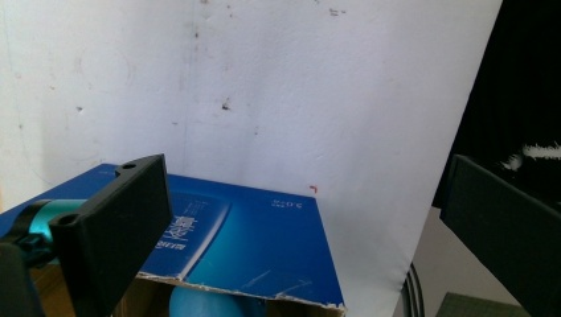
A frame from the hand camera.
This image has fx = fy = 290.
camera to point [187, 231] distance pls
Give it in inches. Roughly is fine.
9
Please tell me the depth of point [117, 143] as seen from the camera. Give it in inches. Roughly is fine.
12
how far between point [70, 101] and point [39, 189]
Give it in inches. Roughly is fine.
5
Which is the closer of the two, point [162, 255] or point [372, 263]?
point [162, 255]
